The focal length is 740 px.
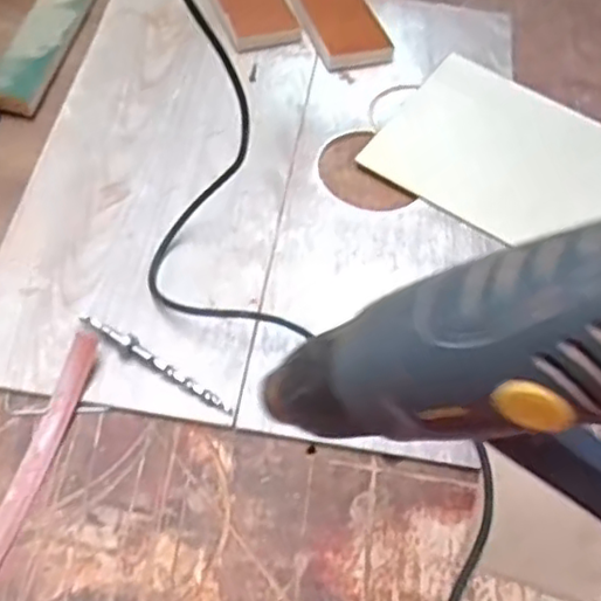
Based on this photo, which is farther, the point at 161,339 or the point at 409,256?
the point at 409,256

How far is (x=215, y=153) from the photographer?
2.516 ft

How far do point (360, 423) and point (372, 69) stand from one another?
0.612m

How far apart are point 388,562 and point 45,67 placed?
0.608m

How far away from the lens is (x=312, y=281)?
2.278ft

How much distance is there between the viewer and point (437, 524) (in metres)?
0.579

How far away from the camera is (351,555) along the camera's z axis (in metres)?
0.556

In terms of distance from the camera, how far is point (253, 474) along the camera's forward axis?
0.581 m

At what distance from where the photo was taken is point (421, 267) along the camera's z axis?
72.1cm

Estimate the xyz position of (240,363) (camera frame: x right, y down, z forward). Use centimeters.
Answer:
(-5.2, 5.4, 63.2)

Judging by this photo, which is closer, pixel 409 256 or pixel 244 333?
pixel 244 333

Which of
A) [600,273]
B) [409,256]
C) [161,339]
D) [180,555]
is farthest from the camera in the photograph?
[409,256]

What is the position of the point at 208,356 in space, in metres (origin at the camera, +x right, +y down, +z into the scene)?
(-0.079, 0.048, 0.630)

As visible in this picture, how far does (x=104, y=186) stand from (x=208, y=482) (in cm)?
32.3

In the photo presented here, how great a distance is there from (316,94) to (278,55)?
0.073 metres

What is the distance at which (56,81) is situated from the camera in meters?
0.795

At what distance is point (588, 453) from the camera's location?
0.358 m

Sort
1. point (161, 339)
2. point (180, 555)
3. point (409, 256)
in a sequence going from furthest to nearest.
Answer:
point (409, 256), point (161, 339), point (180, 555)

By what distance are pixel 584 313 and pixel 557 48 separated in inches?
31.22

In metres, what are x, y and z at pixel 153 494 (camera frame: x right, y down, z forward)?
(-0.114, 0.151, 0.564)

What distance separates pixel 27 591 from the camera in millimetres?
515

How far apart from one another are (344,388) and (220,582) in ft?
0.837

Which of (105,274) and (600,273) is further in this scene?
(105,274)
